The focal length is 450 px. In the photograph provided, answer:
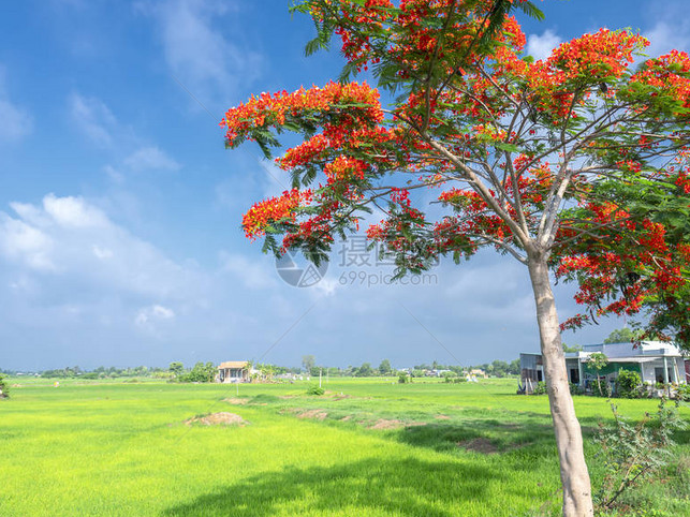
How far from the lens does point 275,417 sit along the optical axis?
95.8 ft

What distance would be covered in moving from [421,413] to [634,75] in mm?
23944

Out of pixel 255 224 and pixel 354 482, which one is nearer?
pixel 255 224

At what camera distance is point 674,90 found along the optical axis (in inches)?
249

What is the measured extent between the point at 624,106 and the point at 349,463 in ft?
38.3

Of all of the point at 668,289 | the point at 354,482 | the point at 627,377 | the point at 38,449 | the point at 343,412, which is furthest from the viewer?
the point at 627,377

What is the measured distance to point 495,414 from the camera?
2642 centimetres

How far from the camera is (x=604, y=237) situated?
310 inches

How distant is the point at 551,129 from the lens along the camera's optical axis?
7.82m

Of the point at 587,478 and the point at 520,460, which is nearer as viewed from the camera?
the point at 587,478

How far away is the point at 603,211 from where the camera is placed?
7.98 meters

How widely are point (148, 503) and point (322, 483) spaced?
397cm

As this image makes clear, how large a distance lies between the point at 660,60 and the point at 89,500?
47.0ft

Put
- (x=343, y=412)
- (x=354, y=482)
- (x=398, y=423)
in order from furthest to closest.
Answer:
(x=343, y=412) > (x=398, y=423) > (x=354, y=482)

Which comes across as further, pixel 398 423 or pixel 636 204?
pixel 398 423

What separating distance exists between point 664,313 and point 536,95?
39.2 ft

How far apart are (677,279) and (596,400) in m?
36.9

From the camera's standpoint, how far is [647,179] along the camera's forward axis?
26.5 ft

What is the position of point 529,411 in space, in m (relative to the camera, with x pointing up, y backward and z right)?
(-10.03, -29.07, 12.14)

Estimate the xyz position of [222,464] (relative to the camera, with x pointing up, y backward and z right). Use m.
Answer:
(-6.58, -14.40, -3.88)

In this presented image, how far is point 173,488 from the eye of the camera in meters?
11.6

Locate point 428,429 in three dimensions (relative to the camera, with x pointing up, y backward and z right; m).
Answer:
(-7.33, -19.09, 3.60)

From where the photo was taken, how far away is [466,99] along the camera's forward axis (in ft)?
25.8
